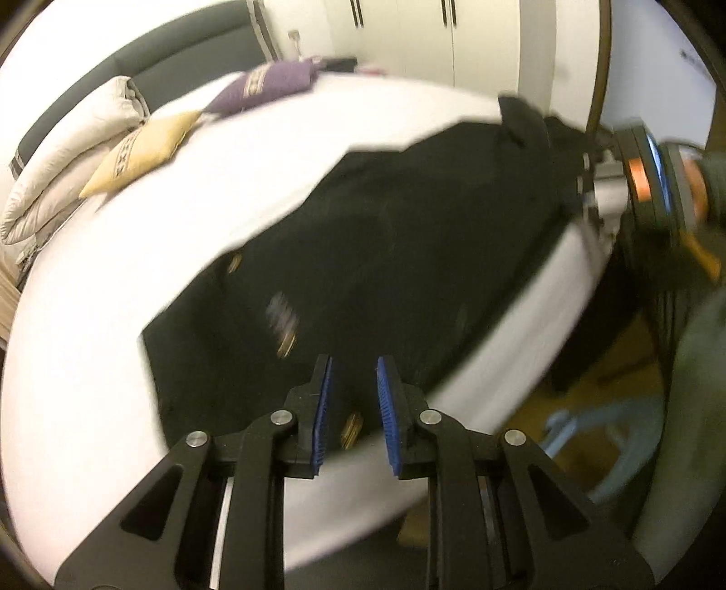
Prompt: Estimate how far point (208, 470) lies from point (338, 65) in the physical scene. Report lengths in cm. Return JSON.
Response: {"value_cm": 223.5}

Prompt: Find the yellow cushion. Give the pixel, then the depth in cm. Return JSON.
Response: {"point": [141, 152], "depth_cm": 62.1}

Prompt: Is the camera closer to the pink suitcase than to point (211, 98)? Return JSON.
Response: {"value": null}

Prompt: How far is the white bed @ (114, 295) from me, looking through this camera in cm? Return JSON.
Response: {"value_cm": 33.0}

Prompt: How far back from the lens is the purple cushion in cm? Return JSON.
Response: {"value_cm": 79.1}

